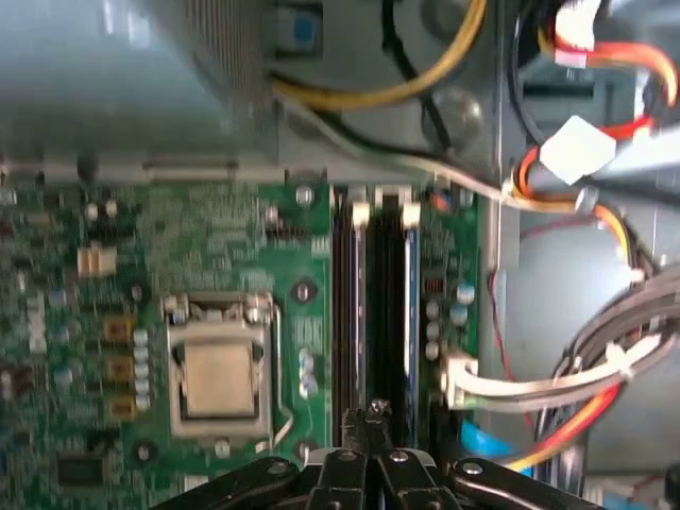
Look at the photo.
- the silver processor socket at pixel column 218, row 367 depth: 19 cm
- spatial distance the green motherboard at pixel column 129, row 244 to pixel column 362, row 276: 11 cm
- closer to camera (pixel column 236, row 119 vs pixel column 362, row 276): Pixel column 236, row 119
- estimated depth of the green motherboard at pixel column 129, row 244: 19 cm
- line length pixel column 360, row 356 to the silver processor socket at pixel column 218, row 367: 6 cm
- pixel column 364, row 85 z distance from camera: 20 cm
